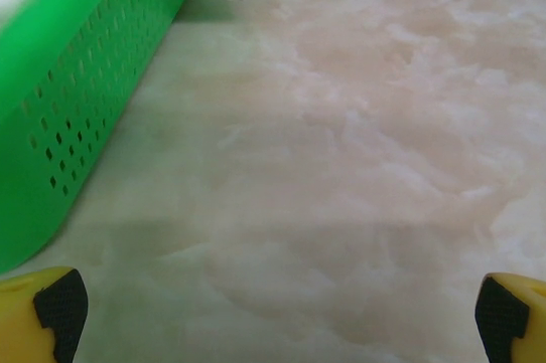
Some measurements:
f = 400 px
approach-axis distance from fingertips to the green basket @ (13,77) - 2 cm
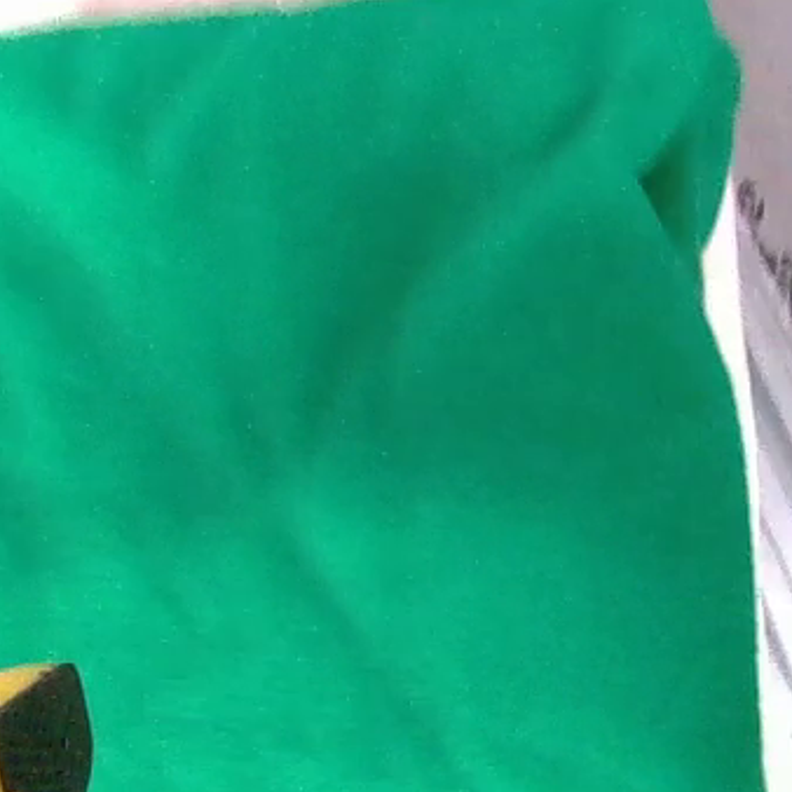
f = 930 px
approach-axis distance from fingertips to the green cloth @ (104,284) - 9 cm
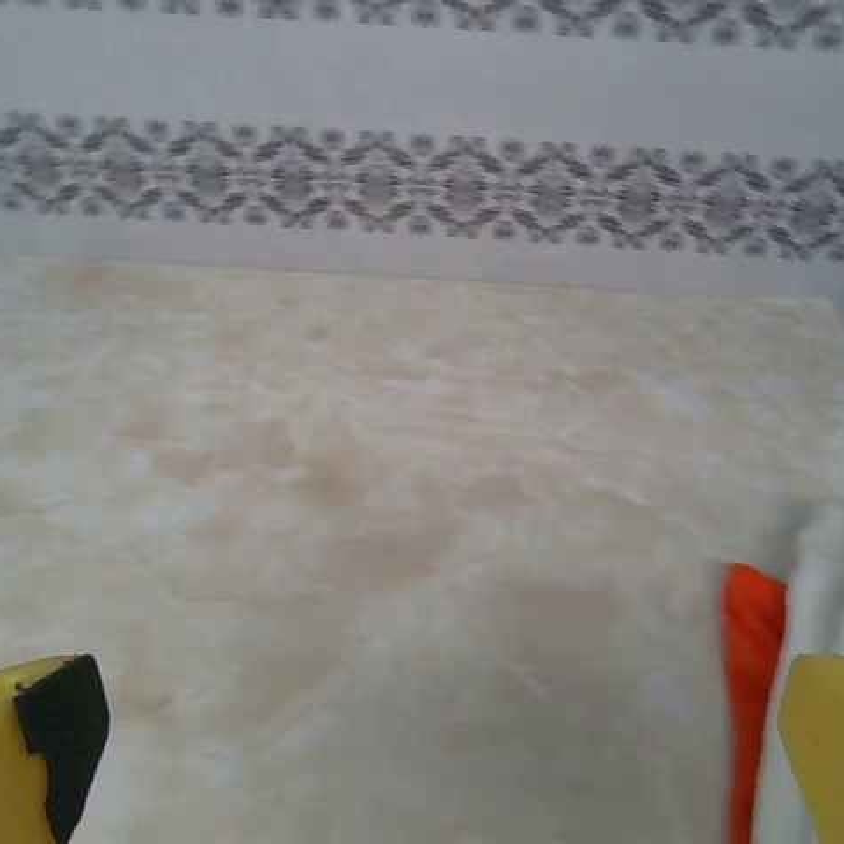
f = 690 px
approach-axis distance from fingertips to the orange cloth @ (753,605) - 15 cm
